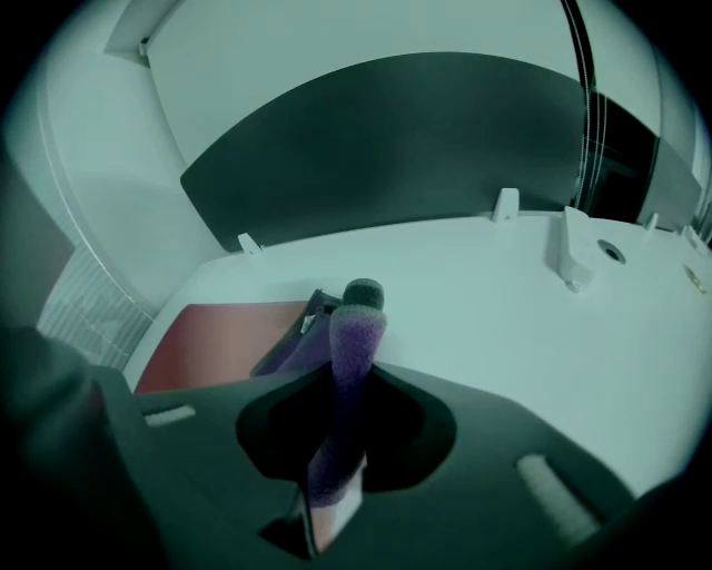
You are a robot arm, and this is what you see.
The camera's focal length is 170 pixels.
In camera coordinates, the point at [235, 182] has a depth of 263 millimetres.
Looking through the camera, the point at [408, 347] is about 139 millimetres away.
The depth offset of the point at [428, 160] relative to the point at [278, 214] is -97 millimetres.
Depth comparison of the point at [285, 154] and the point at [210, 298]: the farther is the point at [210, 298].
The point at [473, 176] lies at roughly 208 millimetres from the camera.
